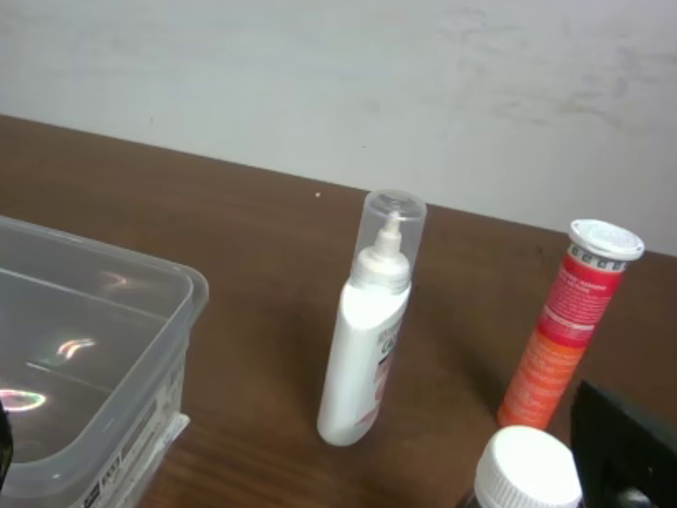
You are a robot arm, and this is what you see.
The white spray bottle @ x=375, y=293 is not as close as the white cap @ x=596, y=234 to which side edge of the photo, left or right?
Right.
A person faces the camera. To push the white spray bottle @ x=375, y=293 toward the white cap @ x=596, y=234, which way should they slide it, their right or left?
Left.
